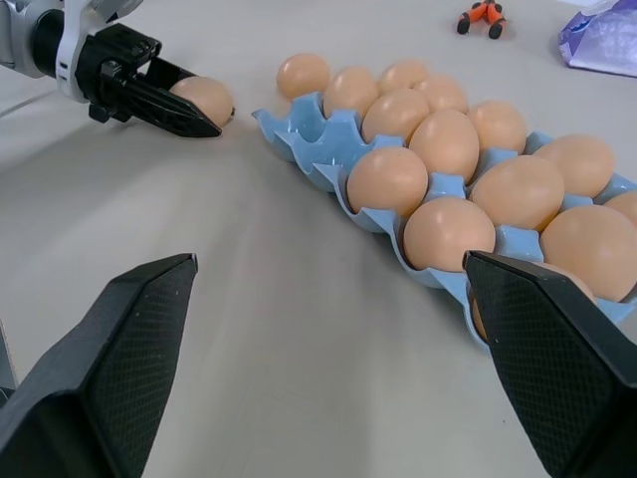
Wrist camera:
Q: Find the depth of the surface at (25, 146). Use cm. Round it. Leave out the unit.
A: 30
Q: Verify: the surface at (448, 172) has smaller depth from the camera than the surface at (50, 376).
A: no
Q: How far off is the surface at (309, 427) from whoever took this picture? Use cm. Round it. Leave out the unit.
A: 15
Q: What's the depth to the surface at (90, 66)? Use cm. Round it. Leave out the unit.
A: 26
